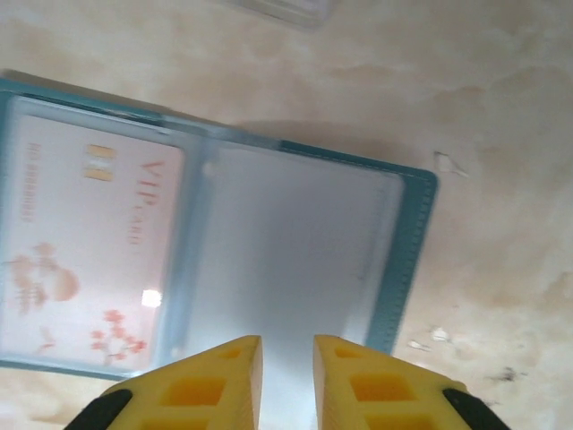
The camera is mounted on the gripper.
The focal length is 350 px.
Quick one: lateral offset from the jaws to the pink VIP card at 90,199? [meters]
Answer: left by 0.067 meters
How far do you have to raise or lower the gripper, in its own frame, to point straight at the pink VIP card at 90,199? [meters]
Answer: up by 0.027 meters
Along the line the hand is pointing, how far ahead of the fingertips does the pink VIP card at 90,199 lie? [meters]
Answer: 0.042 meters
